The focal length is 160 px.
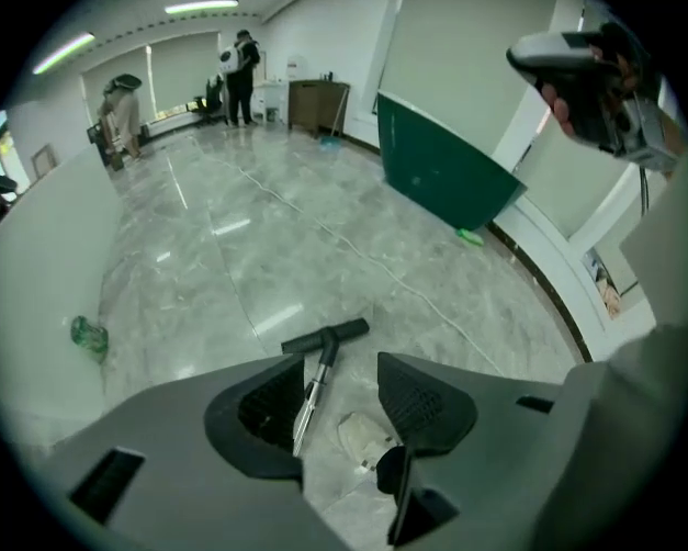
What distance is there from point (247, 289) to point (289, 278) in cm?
15.2

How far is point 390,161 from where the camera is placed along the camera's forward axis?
107.9cm

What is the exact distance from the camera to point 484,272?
845 millimetres

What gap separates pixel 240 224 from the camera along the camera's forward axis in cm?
69.7

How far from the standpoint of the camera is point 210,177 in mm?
915

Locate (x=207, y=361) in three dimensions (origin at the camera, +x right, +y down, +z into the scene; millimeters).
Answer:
(-399, 254, 376)

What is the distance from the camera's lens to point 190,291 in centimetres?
47.6

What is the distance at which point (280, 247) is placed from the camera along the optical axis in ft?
2.17

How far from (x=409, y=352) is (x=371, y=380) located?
164 mm

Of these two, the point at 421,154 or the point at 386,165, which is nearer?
the point at 421,154

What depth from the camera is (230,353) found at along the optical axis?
0.41 meters

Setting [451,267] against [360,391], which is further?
[451,267]

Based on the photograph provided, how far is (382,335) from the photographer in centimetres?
53.0

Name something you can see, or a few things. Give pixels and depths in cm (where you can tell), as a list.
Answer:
- marble floor (357, 258): 70.1 cm
- pale shoe (363, 435)
- vacuum wand (311, 393): 35.2 cm
- black floor nozzle (325, 336): 44.0 cm

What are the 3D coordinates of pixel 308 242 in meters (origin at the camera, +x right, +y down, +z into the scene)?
(-0.153, -0.146, 0.706)

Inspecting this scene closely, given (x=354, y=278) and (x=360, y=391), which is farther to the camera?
(x=354, y=278)

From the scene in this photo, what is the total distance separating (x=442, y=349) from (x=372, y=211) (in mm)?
799

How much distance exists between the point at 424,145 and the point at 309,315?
116.5cm
